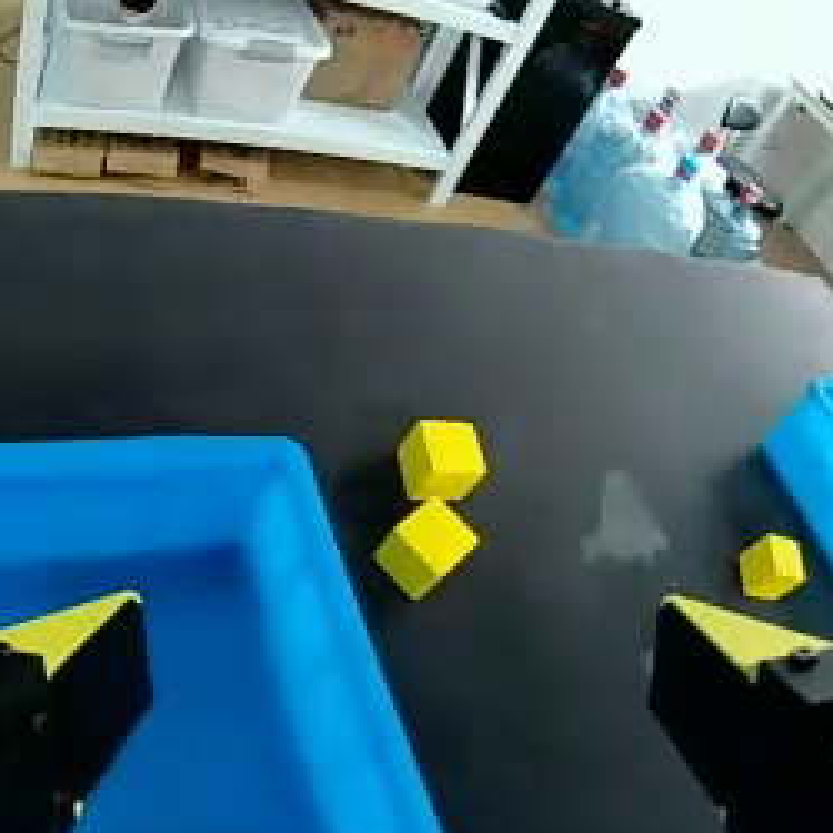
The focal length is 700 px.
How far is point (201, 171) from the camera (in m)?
1.597
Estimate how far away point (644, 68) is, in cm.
245.1
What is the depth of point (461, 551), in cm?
30.2
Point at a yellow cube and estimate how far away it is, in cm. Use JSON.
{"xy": [428, 538], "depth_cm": 30.0}
